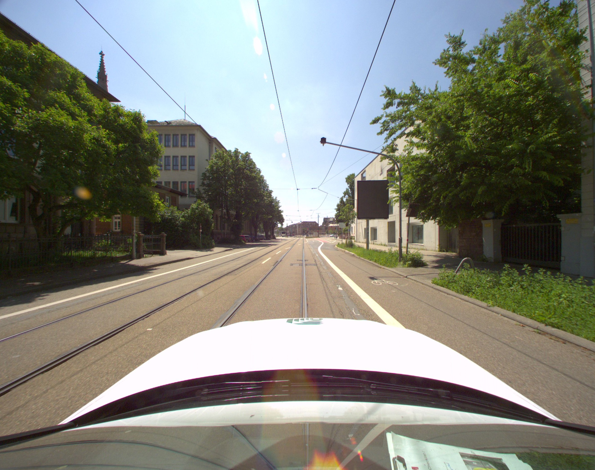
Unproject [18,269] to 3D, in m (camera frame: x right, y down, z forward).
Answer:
(-11.06, 1.38, 8.71)

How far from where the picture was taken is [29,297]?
249 inches

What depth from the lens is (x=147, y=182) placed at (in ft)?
45.0

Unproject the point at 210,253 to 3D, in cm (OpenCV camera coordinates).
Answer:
(-874, 183, 2125)

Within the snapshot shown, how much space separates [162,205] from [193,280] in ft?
26.1

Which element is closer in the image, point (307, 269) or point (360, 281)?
point (360, 281)

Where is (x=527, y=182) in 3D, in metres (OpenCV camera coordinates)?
(7.83, -1.75, 7.72)

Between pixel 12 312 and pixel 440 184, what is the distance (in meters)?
14.3

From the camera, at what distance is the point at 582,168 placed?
695 centimetres

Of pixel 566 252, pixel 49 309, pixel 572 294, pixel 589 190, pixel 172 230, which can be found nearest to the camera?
pixel 572 294

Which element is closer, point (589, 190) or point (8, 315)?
point (8, 315)

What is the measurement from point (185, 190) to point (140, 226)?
16649mm

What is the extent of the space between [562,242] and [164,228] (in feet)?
94.1

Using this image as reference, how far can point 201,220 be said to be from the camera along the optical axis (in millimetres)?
25570

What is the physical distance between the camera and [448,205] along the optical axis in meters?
11.5

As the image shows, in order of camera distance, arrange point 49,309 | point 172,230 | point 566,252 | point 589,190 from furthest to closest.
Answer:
point 172,230 > point 566,252 > point 589,190 > point 49,309

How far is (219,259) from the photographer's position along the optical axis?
1519 centimetres

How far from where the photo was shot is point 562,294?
4473 millimetres

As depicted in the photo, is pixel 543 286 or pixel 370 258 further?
pixel 370 258

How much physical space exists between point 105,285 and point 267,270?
18.1ft

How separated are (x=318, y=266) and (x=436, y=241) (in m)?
12.2

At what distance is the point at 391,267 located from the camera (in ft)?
34.7

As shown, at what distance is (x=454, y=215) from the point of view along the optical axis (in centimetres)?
1240
